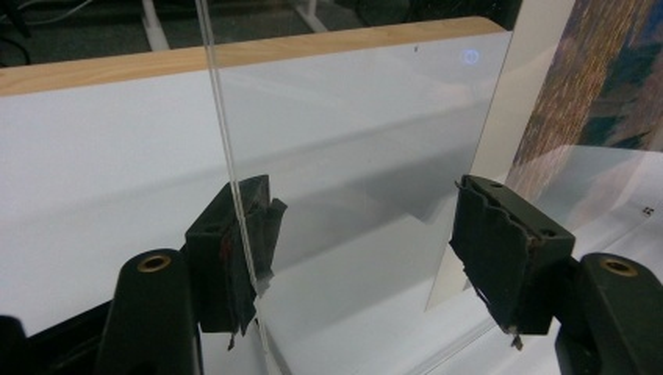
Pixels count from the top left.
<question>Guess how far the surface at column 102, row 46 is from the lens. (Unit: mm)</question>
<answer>1365 millimetres</answer>
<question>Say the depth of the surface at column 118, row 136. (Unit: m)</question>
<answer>0.267 metres</answer>
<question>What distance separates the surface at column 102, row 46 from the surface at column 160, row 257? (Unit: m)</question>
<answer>1.679 metres</answer>
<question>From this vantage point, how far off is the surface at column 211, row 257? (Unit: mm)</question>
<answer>72 millimetres</answer>
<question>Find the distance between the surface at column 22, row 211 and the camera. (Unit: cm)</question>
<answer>21.5 centimetres</answer>
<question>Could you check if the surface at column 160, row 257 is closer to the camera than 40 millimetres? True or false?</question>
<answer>False</answer>
